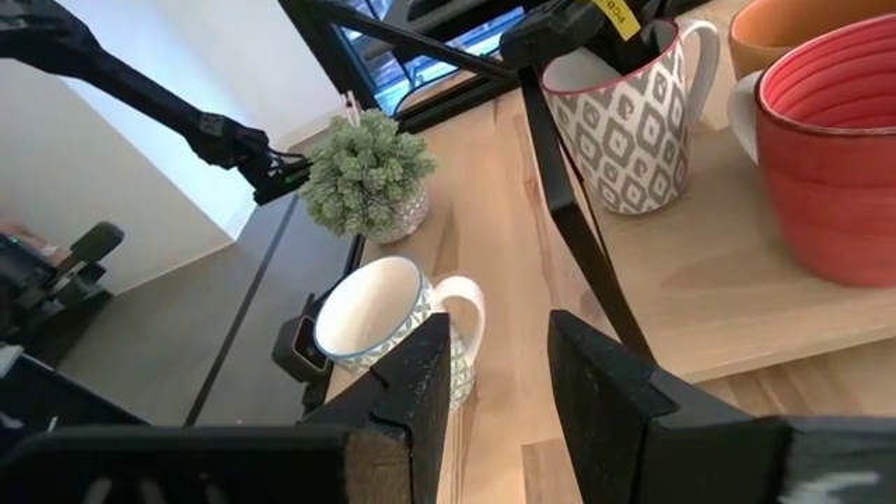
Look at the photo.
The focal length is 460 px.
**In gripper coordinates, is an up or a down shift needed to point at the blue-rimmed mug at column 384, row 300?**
To aim directly at the blue-rimmed mug at column 384, row 300, the end effector must shift, in its own frame, down.

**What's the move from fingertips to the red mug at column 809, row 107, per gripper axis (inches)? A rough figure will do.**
7 inches to the right, 2 inches up and 6 inches forward in the hand's frame.

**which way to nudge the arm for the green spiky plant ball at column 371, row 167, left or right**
I'd say left.

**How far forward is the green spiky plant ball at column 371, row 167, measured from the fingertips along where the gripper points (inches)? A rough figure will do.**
Still 14 inches.

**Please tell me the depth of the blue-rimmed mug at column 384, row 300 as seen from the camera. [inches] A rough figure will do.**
Looks like 13 inches.

